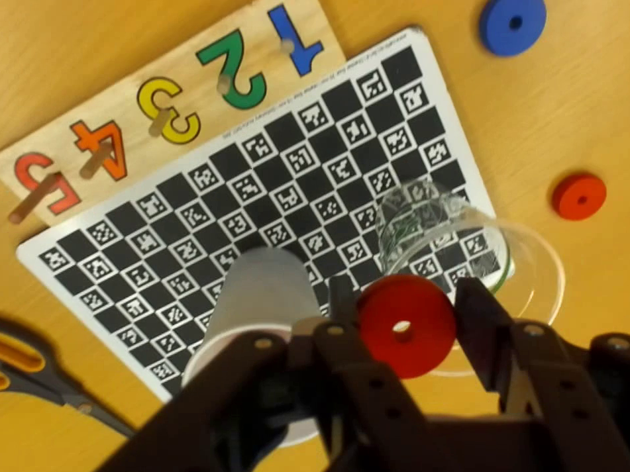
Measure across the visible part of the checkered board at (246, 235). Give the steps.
Real span ≈ 29.8 cm
Edges: (86, 326), (457, 118)
Span in the image = sqrt((457 - 86)^2 + (326 - 118)^2) = 425 px
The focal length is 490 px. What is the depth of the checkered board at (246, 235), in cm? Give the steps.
Distance from the camera = focal length * real span / span in the image = 490 * 29.8 / 425 = 34.4 cm
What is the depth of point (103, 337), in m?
0.364
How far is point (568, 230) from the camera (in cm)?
38.0
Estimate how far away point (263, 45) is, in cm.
27.3
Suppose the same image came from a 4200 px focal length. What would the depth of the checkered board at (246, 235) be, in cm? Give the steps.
Distance from the camera = focal length * real span / span in the image = 4200 * 29.8 / 425 = 294.5 cm
